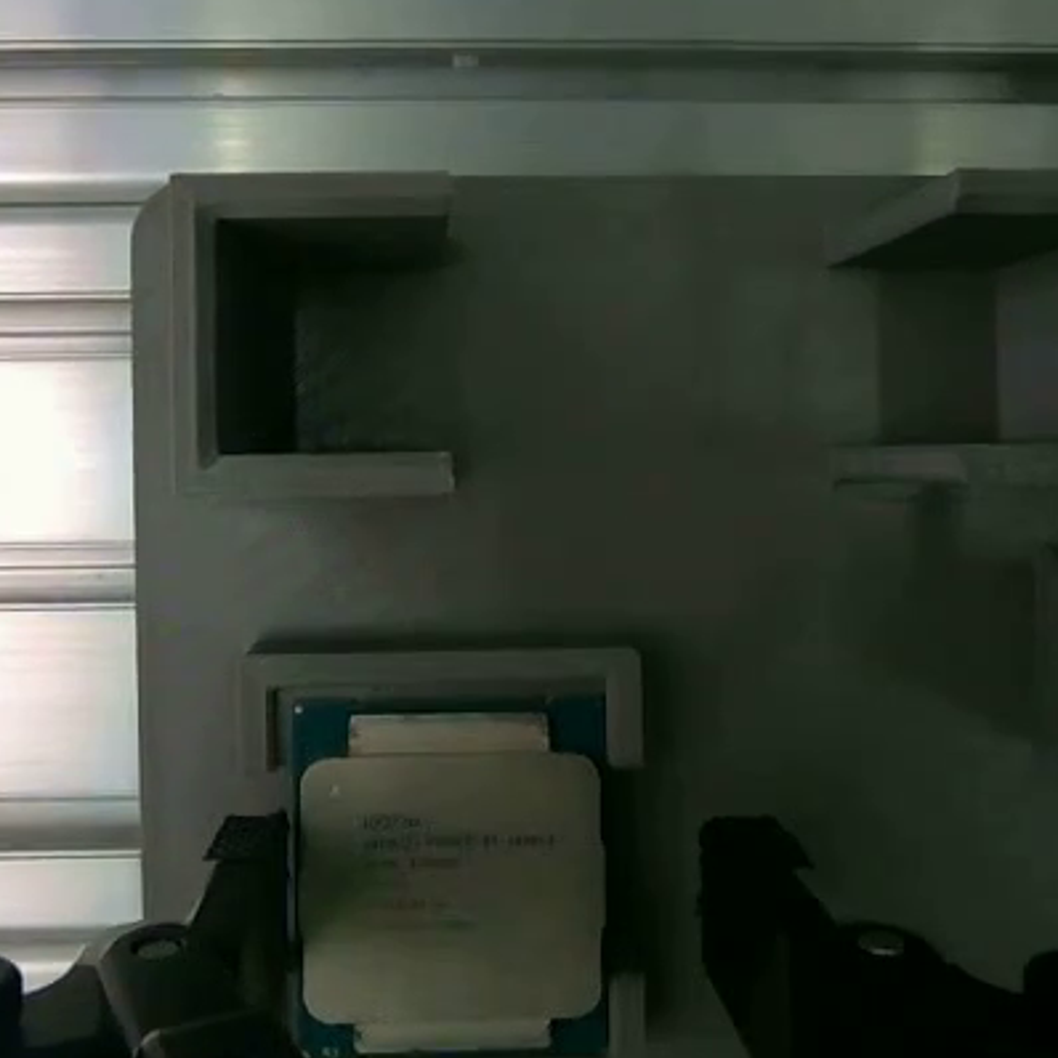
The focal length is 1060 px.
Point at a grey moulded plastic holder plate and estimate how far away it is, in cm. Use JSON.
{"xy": [256, 237], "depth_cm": 13.7}
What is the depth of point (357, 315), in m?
0.161
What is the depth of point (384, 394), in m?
0.161
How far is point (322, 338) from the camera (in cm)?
16.1
